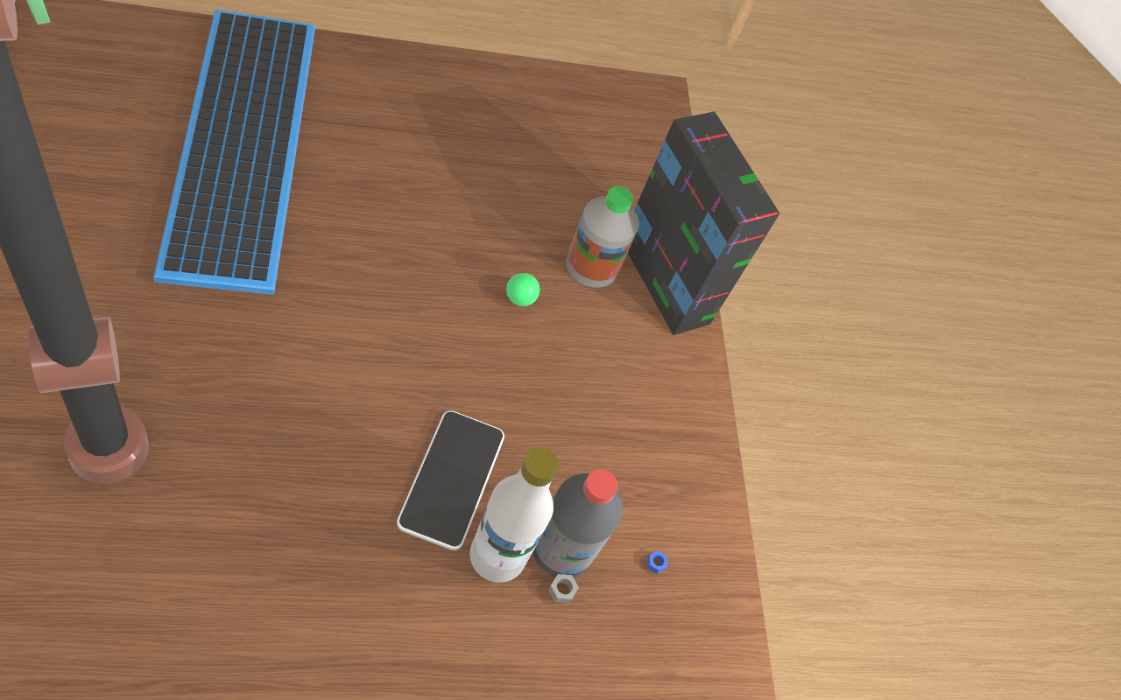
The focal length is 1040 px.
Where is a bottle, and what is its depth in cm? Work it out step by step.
Pixel: (515, 518)
Opposite edges: (489, 502), (545, 525)
Size in pixels = √((545 - 489)² + (525 - 502)²) = 61 px
Physical size ≈ 5.6 cm
Depth = focal length · physical size / size in pixels = 1040 · 5.6 / 61 = 95.5 cm
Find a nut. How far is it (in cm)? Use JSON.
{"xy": [568, 583], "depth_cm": 107.9}
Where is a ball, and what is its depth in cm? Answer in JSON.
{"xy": [523, 289], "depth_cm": 122.2}
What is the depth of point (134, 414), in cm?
104.6
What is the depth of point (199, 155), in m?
1.249
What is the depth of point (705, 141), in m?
1.142
